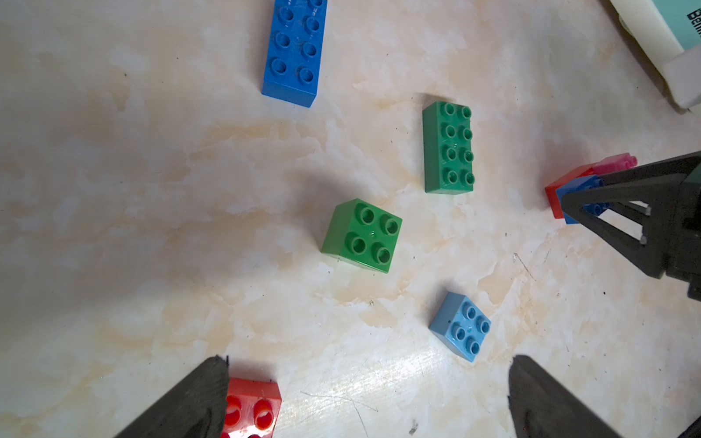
<question>Which is closer to where the photo was taken from, the green square brick located at (362, 234) or point (691, 39)?</question>
<answer>green square brick located at (362, 234)</answer>
<question>The blue oblong brick located at (293, 42) — depth? Report lengths in millimeters. Digits only.</question>
<answer>177</answer>
<question>Find which of the table located at (76, 185) and the green oblong brick located at (449, 148) lies farther from the camera.</question>
<answer>green oblong brick</answer>
<question>If you measured straight from point (399, 272) to point (245, 343) with a ruler, what would you get? Report lengths in millimeters. Digits only.</question>
<answer>108</answer>
<question>distance the table located at (76, 185) and the green square brick located at (362, 234)
Report lengths in millimeters. Digits only.</question>
<answer>144</answer>
<question>What's the depth to the light blue square brick located at (460, 327)? Report lengths in millimeters. Digits only.</question>
<answer>201</answer>
<question>Please determine how far apart the green oblong brick located at (449, 148) and the light blue square brick located at (460, 327) are. Report lengths in millimeters. Digits only.</question>
<answer>119</answer>
